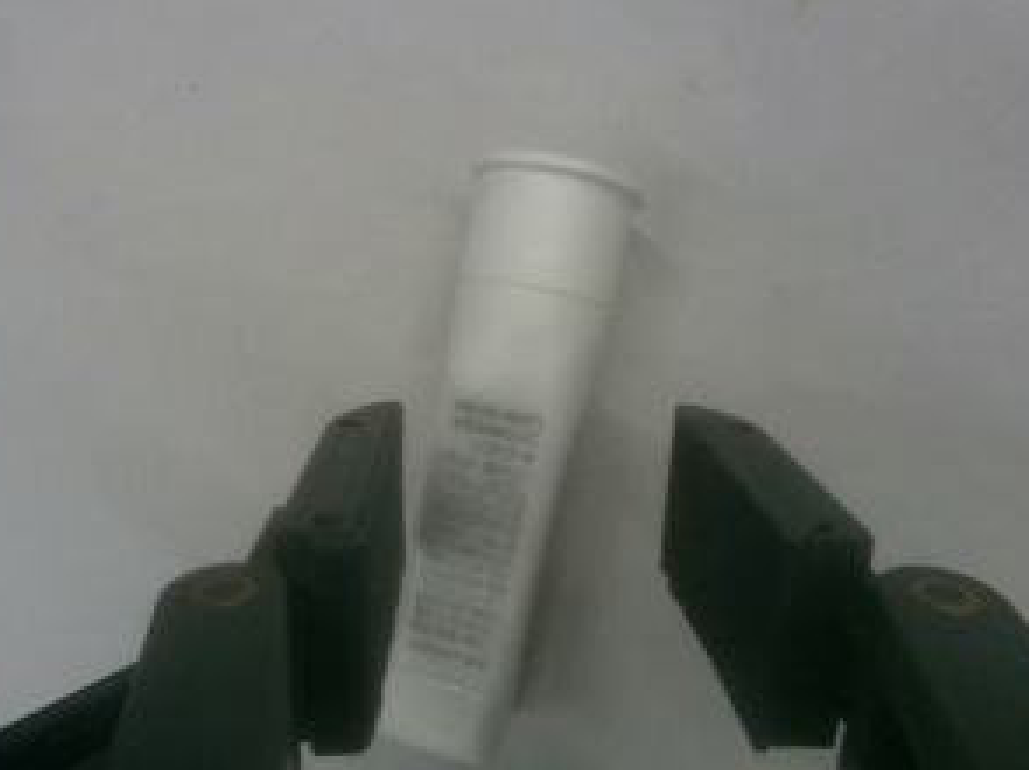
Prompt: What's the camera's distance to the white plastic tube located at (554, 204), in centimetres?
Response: Approx. 10.6 cm

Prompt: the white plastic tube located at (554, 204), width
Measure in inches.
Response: Approx. 0.8 in

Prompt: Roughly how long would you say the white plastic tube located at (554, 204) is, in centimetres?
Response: Approx. 8.8 cm

